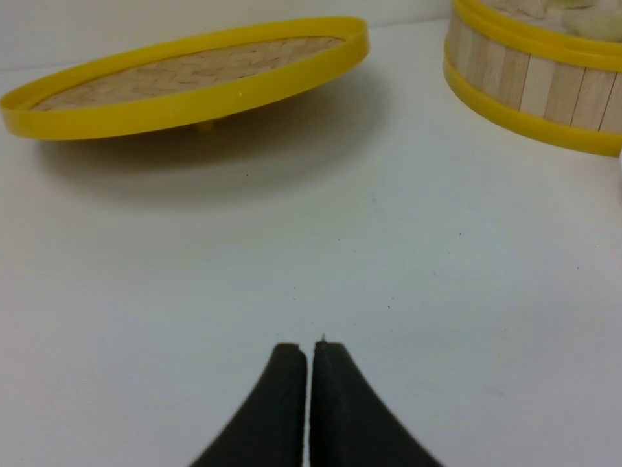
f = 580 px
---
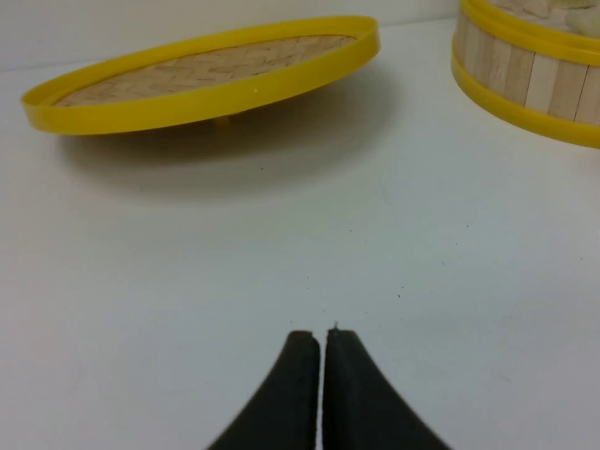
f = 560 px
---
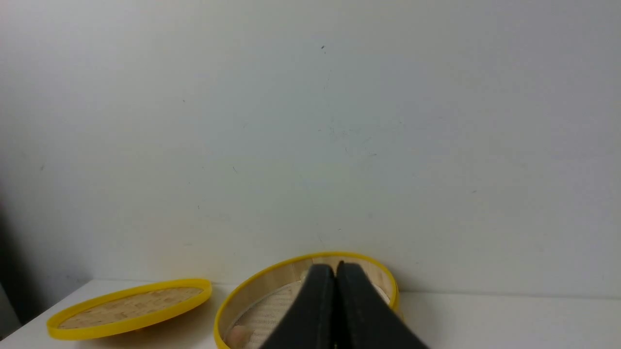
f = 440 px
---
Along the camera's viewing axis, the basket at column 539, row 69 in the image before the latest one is 0.383m out.
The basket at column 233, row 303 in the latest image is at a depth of 0.676m.
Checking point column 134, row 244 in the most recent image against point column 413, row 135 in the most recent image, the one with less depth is point column 413, row 135 in the most recent image.
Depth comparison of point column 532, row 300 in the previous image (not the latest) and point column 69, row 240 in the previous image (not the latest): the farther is point column 69, row 240 in the previous image (not the latest).
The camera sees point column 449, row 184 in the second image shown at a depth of 0.375m.
